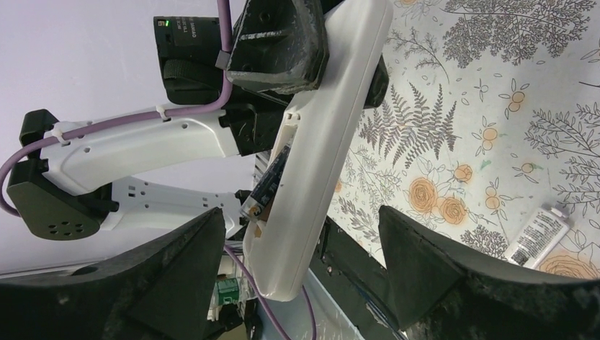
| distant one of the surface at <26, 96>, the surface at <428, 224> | the surface at <26, 96> |
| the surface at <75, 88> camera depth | 644 mm |
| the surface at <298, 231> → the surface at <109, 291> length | 71 mm |
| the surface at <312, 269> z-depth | 572 mm |
